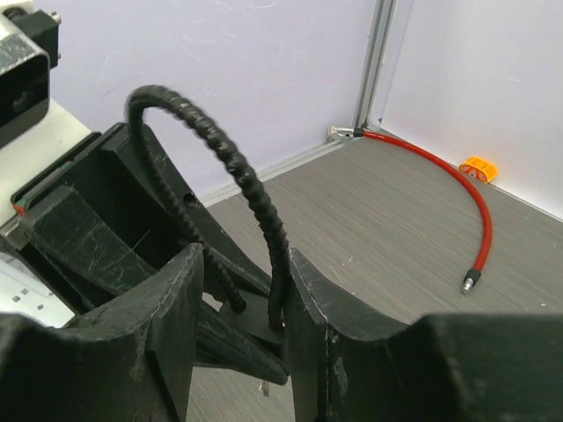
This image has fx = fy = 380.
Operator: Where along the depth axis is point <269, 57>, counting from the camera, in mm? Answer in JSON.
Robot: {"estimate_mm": 708}
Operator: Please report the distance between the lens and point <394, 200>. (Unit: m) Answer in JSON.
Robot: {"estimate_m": 0.735}
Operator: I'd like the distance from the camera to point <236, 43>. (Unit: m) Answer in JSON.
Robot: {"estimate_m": 0.644}
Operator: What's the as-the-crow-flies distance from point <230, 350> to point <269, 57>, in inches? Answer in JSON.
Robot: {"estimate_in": 25.6}
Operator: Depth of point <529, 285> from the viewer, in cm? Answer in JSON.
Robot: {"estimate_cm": 59.9}
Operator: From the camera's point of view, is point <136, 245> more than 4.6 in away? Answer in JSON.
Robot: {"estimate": true}
